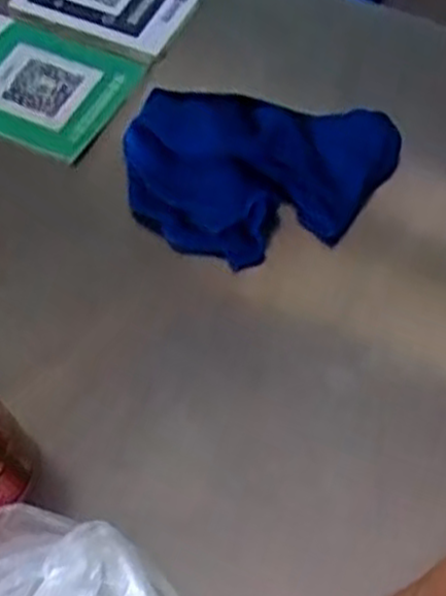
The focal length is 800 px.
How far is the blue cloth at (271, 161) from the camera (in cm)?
51.9
